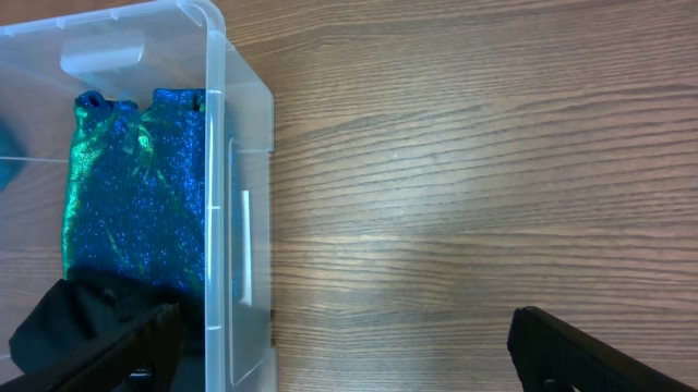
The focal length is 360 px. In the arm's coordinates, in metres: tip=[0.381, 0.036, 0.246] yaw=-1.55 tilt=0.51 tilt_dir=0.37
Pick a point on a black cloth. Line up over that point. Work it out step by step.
Black cloth: at (93, 303)
Spot straight below the gripper: (396, 242)
Gap right in the picture ~ -0.274 m
Gap up in the picture ~ -0.056 m
Picture right, in the arm's axes = (cos(yaw), sin(yaw)) = (cos(-1.55), sin(-1.55)) = (0.021, -1.000)
Picture up, in the arm's axes = (-sin(yaw), cos(yaw)) = (1.000, 0.021)
Move = gap right * picture right + gap up * picture up = -0.274 * (0.021, -1.000) + (-0.056) * (1.000, 0.021) = (-0.062, 0.273) m
Goal = tip + move = (0.381, 0.036) + (-0.062, 0.273) = (0.319, 0.309) m
Length of the move = sqrt((-0.062)**2 + 0.273**2) = 0.280 m
Already lined up (within 0.02 m)? 0.280 >= 0.02, so no
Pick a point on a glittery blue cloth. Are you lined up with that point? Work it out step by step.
Glittery blue cloth: at (136, 181)
Spot straight below the gripper: (396, 242)
Gap right in the picture ~ -0.245 m
Gap up in the picture ~ 0.059 m
Picture right, in the arm's axes = (cos(yaw), sin(yaw)) = (cos(-1.55), sin(-1.55)) = (0.021, -1.000)
Picture up, in the arm's axes = (-sin(yaw), cos(yaw)) = (1.000, 0.021)
Move = gap right * picture right + gap up * picture up = -0.245 * (0.021, -1.000) + 0.059 * (1.000, 0.021) = (0.054, 0.246) m
Goal = tip + move = (0.381, 0.036) + (0.054, 0.246) = (0.435, 0.282) m
Length of the move = sqrt(0.054**2 + 0.246**2) = 0.252 m
Lined up (within 0.02 m)? 0.252 >= 0.02, so no
